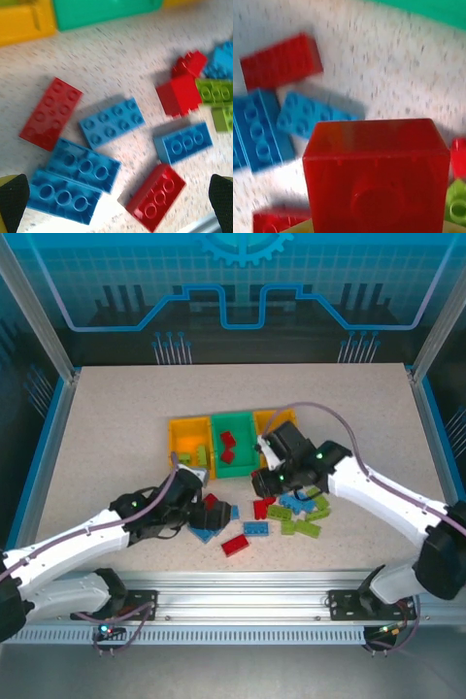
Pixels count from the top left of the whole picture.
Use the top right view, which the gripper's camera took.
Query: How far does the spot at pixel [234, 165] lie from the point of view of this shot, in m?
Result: 0.260 m.
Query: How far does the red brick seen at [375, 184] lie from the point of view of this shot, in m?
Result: 0.060 m.
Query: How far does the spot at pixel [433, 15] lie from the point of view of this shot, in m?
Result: 0.189 m.
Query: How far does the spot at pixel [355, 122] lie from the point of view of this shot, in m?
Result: 0.077 m.
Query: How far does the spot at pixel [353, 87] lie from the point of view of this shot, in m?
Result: 0.243 m.
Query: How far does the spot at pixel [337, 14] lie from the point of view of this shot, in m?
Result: 0.249 m.
